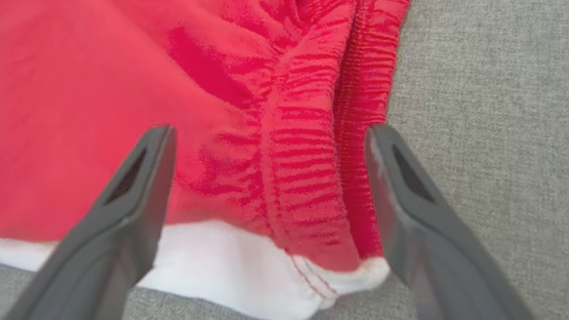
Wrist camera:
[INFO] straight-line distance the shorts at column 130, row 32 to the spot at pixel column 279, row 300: 0.115 m.
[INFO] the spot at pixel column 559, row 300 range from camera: 0.126 m.
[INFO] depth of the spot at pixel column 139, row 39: 0.181 m.
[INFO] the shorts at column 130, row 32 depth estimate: 0.184 m.
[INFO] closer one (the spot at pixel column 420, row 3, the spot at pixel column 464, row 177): The spot at pixel column 464, row 177.
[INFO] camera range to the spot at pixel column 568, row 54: 0.148 m.
